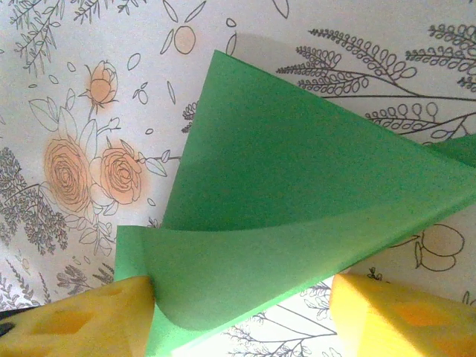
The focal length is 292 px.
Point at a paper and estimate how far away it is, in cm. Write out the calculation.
Location: (297, 186)
Edges: (212, 57), (323, 279)
Size in pixels = √((323 - 212)² + (279 - 57)²) = 248 px
Actual size ≈ 7.7 cm
Distance from the camera = focal length · actual size / size in pixels = 292 · 7.7 / 248 = 9.1 cm
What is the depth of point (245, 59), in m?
0.09
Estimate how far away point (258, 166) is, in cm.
9.1
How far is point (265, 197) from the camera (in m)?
0.09
